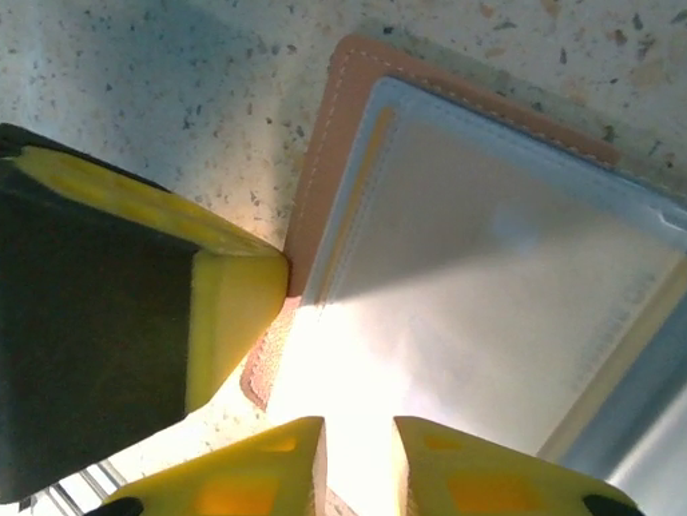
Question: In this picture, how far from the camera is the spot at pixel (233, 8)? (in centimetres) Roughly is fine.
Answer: 13 cm

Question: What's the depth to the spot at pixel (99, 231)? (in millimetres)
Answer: 84 mm

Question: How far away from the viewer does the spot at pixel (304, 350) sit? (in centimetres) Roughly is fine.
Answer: 14 cm

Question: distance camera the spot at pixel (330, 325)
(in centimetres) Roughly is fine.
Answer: 13 cm

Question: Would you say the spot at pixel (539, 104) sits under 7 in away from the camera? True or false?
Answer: true

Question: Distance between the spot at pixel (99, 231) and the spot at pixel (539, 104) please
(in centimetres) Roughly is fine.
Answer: 8 cm

